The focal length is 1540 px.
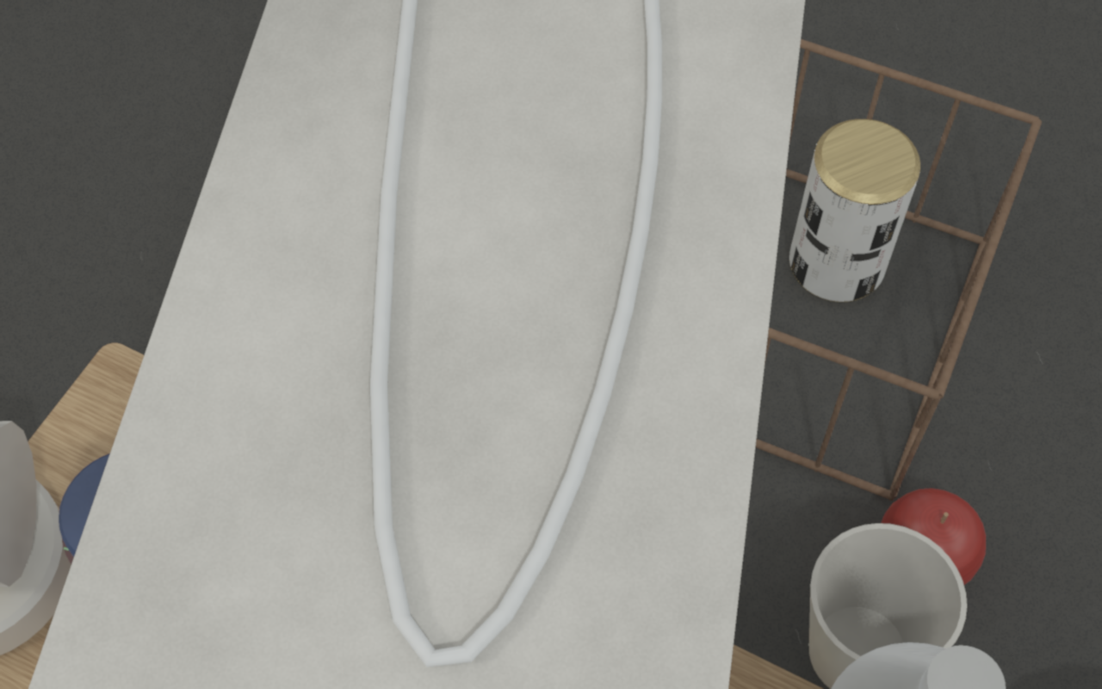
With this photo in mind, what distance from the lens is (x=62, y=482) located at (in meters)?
0.977

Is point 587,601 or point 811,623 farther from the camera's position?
point 811,623

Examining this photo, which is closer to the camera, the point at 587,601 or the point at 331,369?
the point at 587,601

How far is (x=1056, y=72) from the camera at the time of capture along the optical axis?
1.152 meters

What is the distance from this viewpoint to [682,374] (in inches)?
15.17

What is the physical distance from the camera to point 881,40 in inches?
45.94

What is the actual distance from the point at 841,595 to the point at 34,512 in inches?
18.88

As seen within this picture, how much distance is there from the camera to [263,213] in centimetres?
41.0

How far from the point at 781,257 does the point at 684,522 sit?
720mm

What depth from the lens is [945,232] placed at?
107.8cm

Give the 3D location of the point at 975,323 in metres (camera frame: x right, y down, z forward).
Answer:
(0.287, -0.014, 1.040)

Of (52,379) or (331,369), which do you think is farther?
(52,379)

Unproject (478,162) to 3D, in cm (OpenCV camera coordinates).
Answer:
(-2.0, -5.0, 41.9)

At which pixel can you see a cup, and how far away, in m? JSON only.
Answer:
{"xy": [881, 596], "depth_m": 0.918}

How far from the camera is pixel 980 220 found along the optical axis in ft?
3.553

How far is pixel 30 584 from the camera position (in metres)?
0.905

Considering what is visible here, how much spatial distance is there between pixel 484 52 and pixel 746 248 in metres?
0.097

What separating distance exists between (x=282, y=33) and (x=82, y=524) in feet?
1.559
